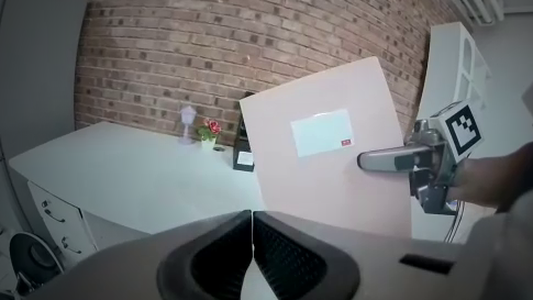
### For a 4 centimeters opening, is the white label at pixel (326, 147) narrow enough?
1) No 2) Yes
1

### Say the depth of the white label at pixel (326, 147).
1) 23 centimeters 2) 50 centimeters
1

